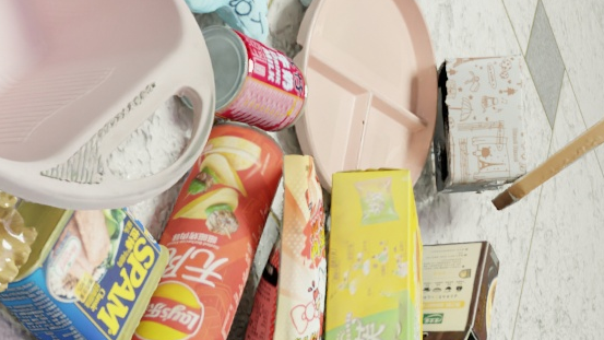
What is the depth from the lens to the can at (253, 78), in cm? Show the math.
Edges: (202, 30), (290, 126)
Actual size parallel to the image plane ≈ 10.0 cm
Size in pixels = √((290 - 202)² + (126 - 30)²) = 130 px
Focal length ≈ 1000 px
Distance = focal length × actual size / size in pixels = 1000 × 10.0 / 130 = 76.9 cm
